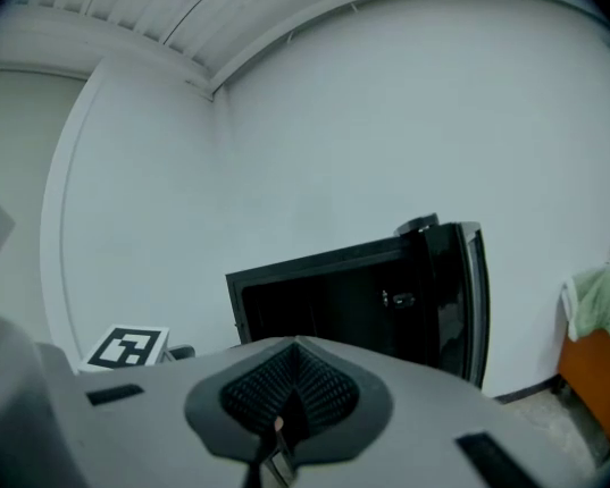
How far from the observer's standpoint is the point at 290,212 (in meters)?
0.92

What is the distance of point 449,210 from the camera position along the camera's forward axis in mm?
620

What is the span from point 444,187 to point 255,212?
990 millimetres

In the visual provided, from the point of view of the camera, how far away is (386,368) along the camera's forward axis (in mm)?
68

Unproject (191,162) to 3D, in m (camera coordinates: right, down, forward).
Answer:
(-0.729, -0.534, 0.927)

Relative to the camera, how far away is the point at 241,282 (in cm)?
31.9

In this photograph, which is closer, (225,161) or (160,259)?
(160,259)

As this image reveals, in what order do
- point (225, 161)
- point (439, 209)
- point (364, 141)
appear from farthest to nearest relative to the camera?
point (225, 161)
point (364, 141)
point (439, 209)

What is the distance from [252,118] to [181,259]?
3.401 ft

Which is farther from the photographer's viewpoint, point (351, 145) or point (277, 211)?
point (277, 211)

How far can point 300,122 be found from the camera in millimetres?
889

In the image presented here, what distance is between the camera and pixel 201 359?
0.07m

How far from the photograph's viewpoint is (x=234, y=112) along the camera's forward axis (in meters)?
1.10

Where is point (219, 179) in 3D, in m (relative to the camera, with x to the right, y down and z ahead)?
(-0.607, -0.466, 1.112)

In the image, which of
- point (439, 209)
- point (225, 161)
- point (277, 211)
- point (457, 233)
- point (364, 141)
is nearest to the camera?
point (457, 233)

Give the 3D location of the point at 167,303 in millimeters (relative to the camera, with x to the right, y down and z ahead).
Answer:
(-652, 282, 652)

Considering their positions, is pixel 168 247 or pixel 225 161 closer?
pixel 168 247

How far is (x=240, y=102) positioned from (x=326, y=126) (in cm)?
82.2

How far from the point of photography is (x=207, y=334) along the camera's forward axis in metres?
0.78

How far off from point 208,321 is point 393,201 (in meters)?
1.12

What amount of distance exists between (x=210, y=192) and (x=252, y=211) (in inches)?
13.36

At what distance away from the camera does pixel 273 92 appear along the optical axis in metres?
0.97

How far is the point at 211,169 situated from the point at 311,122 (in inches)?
29.15
